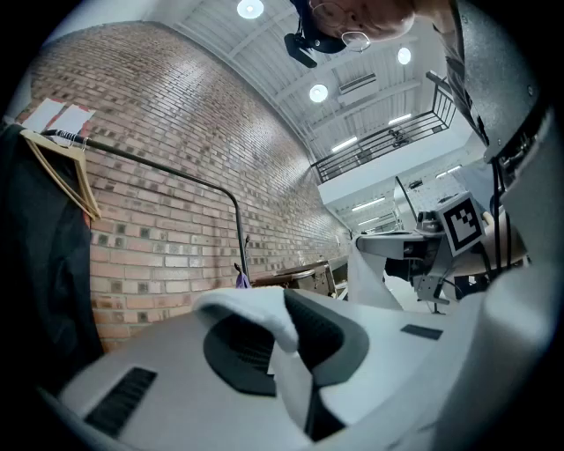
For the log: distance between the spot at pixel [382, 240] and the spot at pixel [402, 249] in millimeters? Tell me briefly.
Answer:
I'd say 32 mm.
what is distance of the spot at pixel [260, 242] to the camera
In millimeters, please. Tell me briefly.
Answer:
1058 mm, roughly.
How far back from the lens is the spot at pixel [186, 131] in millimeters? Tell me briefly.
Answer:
748 mm from the camera.
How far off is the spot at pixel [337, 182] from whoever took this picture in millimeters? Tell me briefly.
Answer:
Somewhere near 3401 mm.
